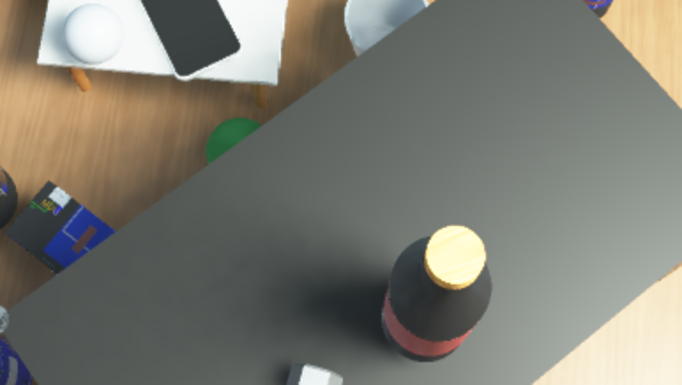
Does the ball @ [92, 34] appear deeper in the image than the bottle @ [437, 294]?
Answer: Yep.
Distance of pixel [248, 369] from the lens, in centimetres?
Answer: 83.1 centimetres.
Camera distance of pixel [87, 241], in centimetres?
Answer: 110.7 centimetres.
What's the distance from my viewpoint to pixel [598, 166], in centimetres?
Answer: 86.7 centimetres.
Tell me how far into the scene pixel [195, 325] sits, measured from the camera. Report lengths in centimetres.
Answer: 83.8 centimetres.
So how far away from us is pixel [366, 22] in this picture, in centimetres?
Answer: 121.3 centimetres.
